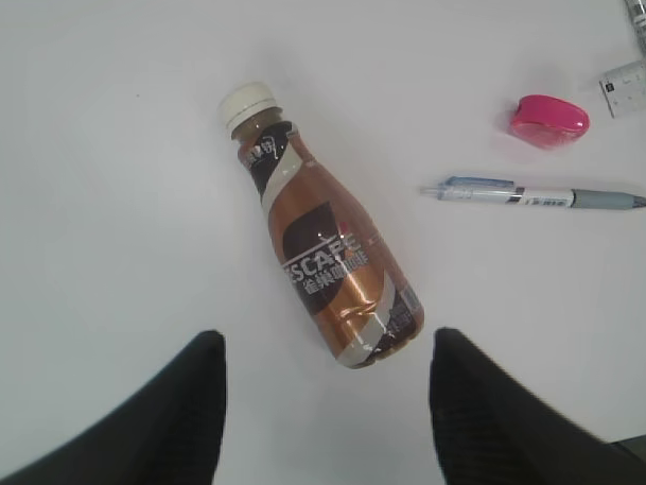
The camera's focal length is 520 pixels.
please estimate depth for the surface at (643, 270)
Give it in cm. Approx. 34.1 centimeters.
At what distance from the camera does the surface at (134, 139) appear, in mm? Approx. 318 millimeters.
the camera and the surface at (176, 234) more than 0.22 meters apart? Yes.
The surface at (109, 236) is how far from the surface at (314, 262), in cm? Approx. 13.4 centimeters.
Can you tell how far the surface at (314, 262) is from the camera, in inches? Approx. 10.7 inches.
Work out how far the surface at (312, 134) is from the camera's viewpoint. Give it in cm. Approx. 32.5 centimeters.
